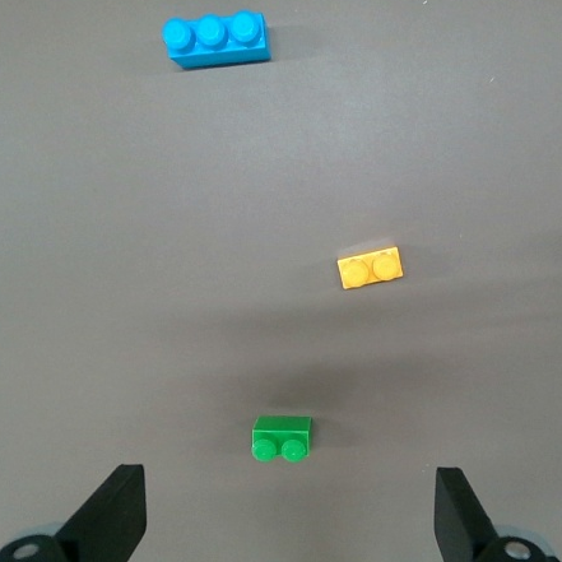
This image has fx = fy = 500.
After the yellow block at (x=377, y=266) and the blue three-stud brick at (x=208, y=41) trade places, the yellow block at (x=377, y=266) ends up on which side of where it started in the image, left or right?
Left

Scanning the image from right to left, is the yellow block at (x=377, y=266) passed before the green two-stud brick at (x=284, y=436)?
Yes

Suppose you tipped the photo onto its side so its top edge faced right. Which of the blue three-stud brick at (x=208, y=41) or the green two-stud brick at (x=284, y=436) would sit nearer the right edge?
The blue three-stud brick

